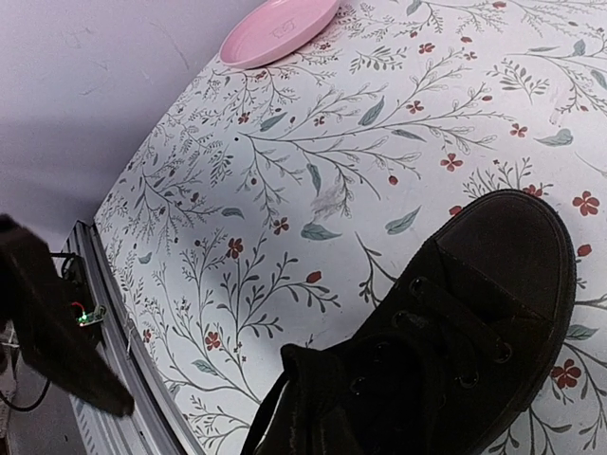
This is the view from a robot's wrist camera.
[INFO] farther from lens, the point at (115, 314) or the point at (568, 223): The point at (115, 314).
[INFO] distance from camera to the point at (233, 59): 41.5 cm.
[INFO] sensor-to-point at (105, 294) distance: 35.1 cm.
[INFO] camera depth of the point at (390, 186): 21.3 cm.
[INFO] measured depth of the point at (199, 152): 36.3 cm.
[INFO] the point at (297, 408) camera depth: 7.4 cm.
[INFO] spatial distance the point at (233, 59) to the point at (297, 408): 45.6 cm.
